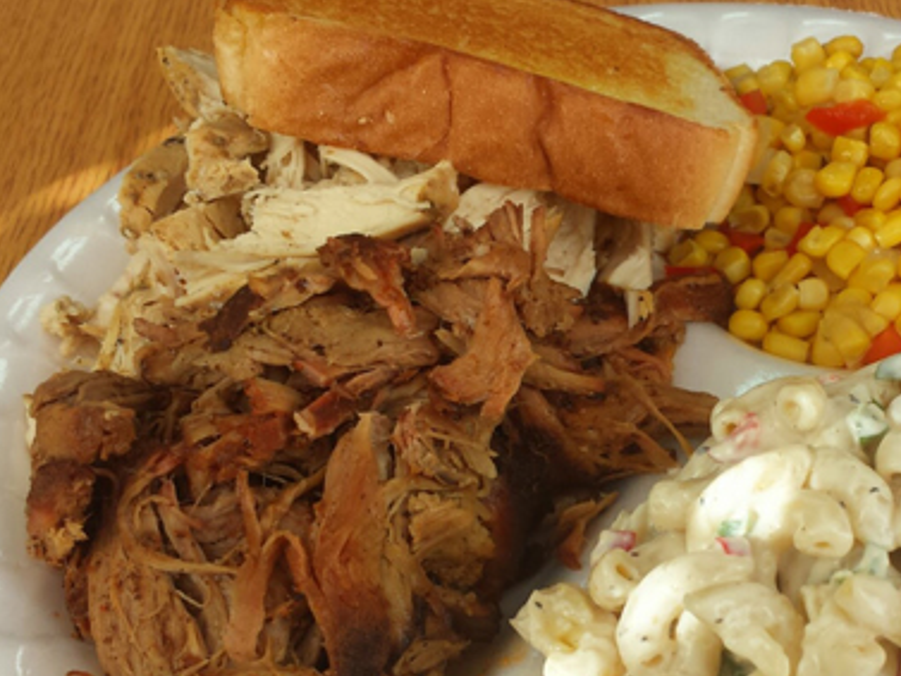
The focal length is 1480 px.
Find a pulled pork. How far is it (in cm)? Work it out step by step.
Location: (338, 481)
Opposite edges: (89, 638), (715, 280)
Span in the image = sqrt((715 - 89)^2 + (638 - 280)^2) = 721 px
True span ≈ 13.1 cm
Distance = focal length * true span / span in the image = 1480 * 13.1 / 721 = 26.9 cm
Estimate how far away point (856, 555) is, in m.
0.243
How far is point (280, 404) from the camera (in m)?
0.266
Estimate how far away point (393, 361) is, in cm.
27.3
